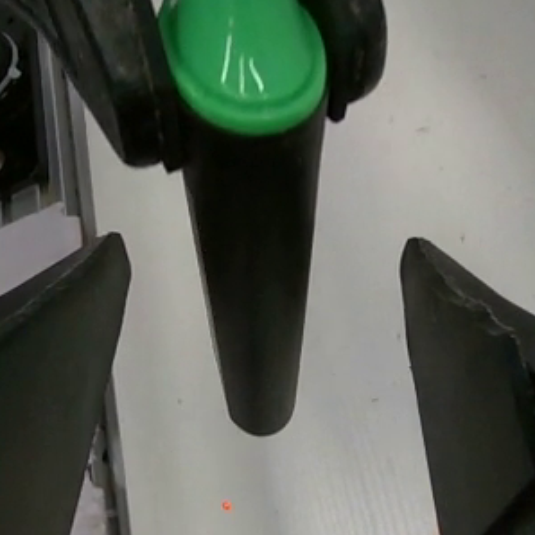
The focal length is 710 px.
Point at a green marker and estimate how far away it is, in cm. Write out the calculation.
Location: (243, 43)
Edge pixels: (184, 103), (326, 81)
Apparent size = √((326 - 184)² + (103 - 81)²) = 144 px
Actual size ≈ 1.4 cm
Distance = focal length · actual size / apparent size = 710 · 1.4 / 144 = 6.9 cm
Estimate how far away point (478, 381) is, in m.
0.094
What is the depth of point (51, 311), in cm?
10.6
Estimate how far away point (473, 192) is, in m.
0.360
